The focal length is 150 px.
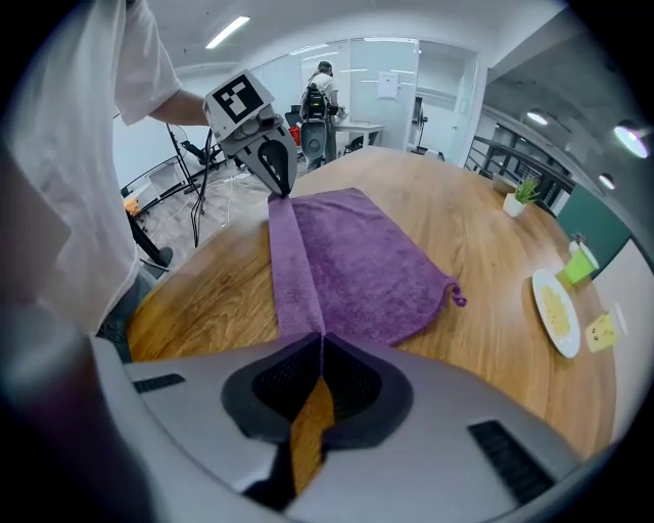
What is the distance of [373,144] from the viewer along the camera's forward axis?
205.9 cm

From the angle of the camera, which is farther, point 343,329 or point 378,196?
point 378,196

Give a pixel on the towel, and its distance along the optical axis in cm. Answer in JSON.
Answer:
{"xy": [358, 260], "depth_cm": 17.6}

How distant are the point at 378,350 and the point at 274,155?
315 mm

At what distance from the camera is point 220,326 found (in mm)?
132

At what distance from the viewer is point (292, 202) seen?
0.900ft

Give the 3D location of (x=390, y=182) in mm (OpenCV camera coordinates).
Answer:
(156, -180, 328)

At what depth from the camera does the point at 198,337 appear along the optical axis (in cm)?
12.3

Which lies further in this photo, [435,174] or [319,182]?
[435,174]

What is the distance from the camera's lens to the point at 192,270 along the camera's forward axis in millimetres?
184

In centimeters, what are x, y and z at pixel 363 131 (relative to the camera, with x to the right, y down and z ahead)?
(47.7, -159.5, 157.7)

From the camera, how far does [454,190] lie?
1.018ft

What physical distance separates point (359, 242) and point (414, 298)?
0.313 feet

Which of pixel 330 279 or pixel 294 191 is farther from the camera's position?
pixel 294 191

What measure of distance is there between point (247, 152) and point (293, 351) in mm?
269

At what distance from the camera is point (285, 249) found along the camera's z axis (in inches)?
7.19

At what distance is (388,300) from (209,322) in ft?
0.615

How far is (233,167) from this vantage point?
3091mm
